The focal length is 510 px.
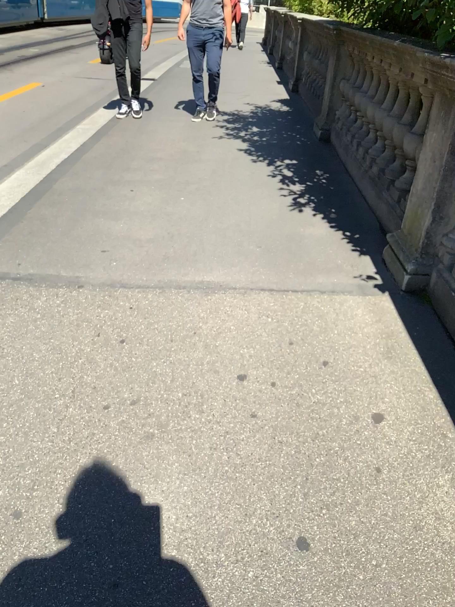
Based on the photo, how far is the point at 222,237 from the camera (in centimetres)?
309

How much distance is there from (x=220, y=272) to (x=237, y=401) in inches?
38.7

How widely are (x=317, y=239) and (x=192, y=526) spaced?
209 cm

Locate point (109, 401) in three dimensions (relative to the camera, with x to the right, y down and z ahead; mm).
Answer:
(-427, 353, 1807)

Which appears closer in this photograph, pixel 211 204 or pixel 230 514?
pixel 230 514

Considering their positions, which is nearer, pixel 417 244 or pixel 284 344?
pixel 284 344

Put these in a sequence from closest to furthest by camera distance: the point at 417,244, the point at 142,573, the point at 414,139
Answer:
the point at 142,573, the point at 417,244, the point at 414,139

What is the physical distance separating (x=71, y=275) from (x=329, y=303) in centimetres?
131

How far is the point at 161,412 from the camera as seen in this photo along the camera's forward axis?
177cm

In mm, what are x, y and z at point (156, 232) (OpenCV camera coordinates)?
(-444, -427, 3117)

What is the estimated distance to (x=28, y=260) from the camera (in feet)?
8.92

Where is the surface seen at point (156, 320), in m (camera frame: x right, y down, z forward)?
(-0.32, 0.08, 2.28)

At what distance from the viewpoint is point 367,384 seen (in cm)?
194

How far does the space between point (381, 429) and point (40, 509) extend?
1107mm

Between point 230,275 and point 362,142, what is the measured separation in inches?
80.7

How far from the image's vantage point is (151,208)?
137 inches

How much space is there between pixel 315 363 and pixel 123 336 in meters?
0.81

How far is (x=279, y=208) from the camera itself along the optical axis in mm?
3543

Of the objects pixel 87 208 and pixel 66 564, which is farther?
pixel 87 208

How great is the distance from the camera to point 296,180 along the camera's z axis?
411cm

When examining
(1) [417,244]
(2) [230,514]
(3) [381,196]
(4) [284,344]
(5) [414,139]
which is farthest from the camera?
(3) [381,196]

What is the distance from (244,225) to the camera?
10.7ft

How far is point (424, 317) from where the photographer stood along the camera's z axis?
2.37m
